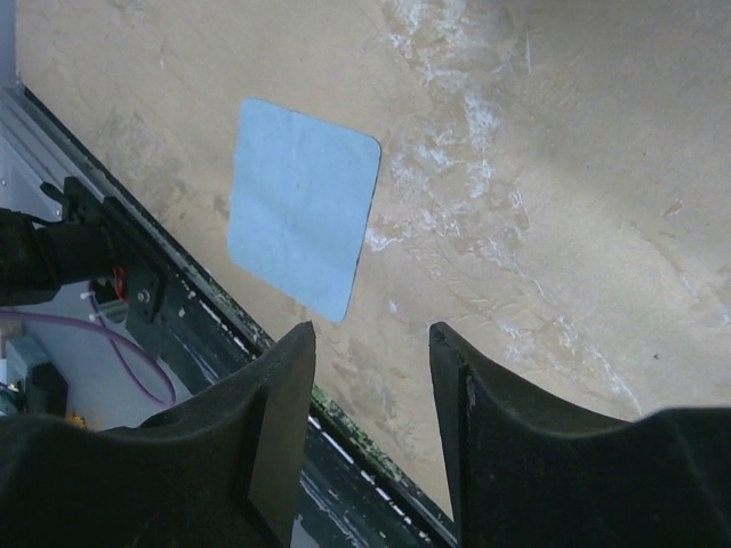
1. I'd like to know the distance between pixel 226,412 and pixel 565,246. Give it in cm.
20.7 centimeters.
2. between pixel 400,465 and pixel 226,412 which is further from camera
Pixel 400,465.
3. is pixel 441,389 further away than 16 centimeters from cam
No.
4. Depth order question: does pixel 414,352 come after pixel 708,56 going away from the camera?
Yes.
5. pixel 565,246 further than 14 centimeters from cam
Yes.
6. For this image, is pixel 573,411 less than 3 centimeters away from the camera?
No.
